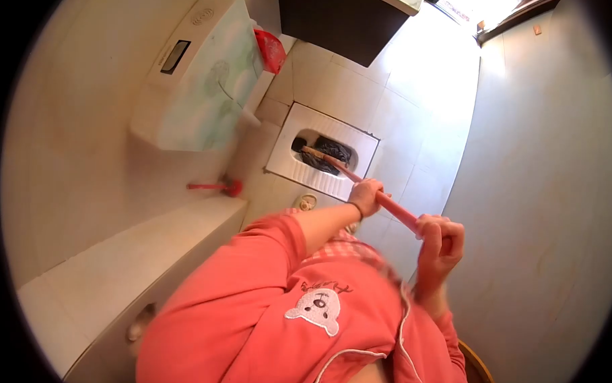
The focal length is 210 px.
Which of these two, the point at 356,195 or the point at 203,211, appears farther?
the point at 203,211

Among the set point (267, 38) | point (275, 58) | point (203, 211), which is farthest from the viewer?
point (203, 211)

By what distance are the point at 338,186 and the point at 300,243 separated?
102.3 cm

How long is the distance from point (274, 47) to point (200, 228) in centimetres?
67.0

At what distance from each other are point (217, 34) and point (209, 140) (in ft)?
1.028

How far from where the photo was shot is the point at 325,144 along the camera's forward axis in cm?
133.3

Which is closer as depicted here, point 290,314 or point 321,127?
point 290,314

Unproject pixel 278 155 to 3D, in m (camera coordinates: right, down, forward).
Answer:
(-0.174, -0.221, 1.271)

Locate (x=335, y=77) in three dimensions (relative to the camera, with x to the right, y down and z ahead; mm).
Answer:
(190, -765, 1233)

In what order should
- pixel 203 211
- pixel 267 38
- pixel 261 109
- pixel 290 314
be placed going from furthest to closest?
pixel 261 109 → pixel 203 211 → pixel 267 38 → pixel 290 314

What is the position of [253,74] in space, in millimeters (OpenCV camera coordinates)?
(-180, -391, 603)

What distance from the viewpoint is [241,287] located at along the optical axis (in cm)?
16.2

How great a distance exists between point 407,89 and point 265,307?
61.94 inches

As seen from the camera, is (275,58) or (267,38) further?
(275,58)

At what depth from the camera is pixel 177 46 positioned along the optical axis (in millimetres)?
285

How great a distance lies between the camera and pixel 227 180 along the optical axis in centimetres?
112.2

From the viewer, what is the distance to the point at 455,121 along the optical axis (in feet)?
4.199

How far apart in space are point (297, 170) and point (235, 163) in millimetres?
397

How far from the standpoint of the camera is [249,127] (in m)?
1.174

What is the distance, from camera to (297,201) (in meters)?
1.299

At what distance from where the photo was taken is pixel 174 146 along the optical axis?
15.00 inches

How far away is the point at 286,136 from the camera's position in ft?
4.099

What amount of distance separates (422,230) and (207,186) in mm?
935
